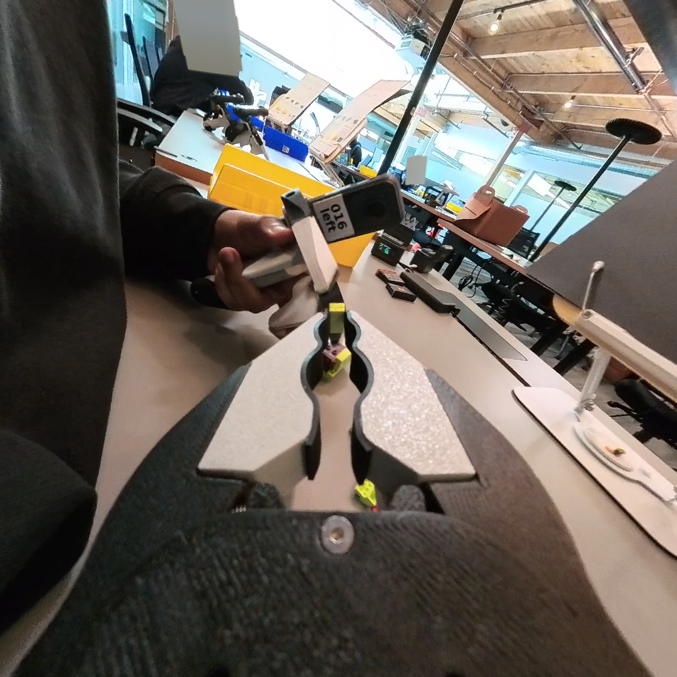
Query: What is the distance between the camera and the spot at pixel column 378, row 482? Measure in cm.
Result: ~7.5 cm.
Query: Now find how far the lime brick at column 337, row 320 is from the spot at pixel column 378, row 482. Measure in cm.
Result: ~8.1 cm.
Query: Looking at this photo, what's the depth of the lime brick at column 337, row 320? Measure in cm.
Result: ~14.1 cm.
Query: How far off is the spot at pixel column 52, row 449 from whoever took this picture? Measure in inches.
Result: ~5.4 in.
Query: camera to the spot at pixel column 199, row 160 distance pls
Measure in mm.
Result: ~689 mm.
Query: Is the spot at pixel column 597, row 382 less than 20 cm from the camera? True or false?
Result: False.
